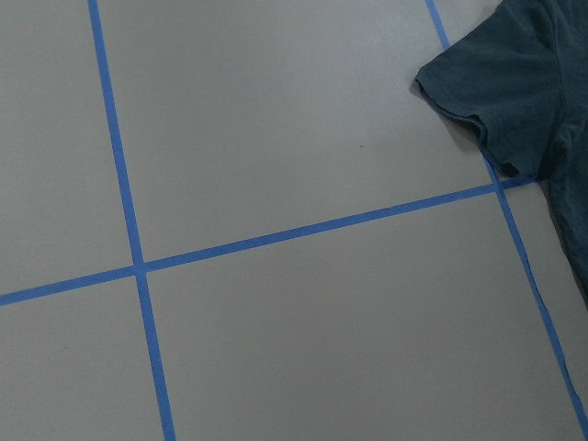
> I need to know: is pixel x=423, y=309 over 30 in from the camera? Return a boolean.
false
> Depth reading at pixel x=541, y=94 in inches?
approx. 20.5 in
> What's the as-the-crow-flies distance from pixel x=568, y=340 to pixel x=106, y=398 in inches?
approx. 18.7 in
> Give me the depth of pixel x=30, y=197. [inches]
approx. 16.8 in
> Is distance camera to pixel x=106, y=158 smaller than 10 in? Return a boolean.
false
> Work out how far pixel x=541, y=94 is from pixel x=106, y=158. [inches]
approx. 20.1 in
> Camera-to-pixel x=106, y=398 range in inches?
approx. 15.5 in
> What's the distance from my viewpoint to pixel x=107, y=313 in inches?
approx. 16.2 in
